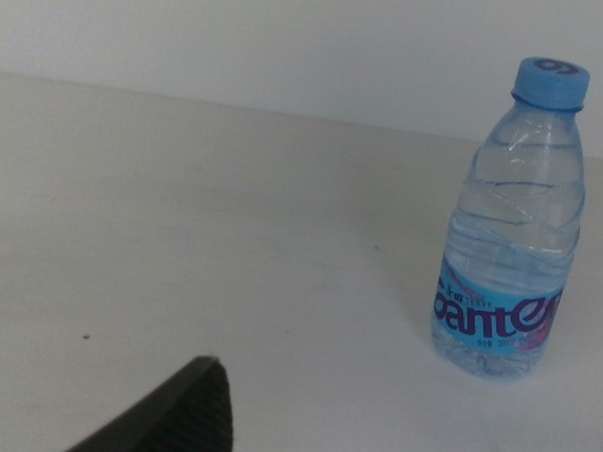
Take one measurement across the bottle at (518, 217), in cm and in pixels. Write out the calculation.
Actual size ≈ 5.9 cm
Edges: (458, 202), (578, 233)
Size in the image = √((578 - 458)² + (233 - 202)²) = 124 px
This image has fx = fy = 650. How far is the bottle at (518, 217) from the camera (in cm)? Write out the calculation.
Distance = focal length · actual size / size in the image = 650 · 5.9 / 124 = 30.9 cm
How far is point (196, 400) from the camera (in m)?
0.101
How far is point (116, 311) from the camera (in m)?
0.360
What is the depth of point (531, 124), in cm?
27.8
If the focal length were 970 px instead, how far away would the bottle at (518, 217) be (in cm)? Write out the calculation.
Distance = focal length · actual size / size in the image = 970 · 5.9 / 124 = 46.2 cm
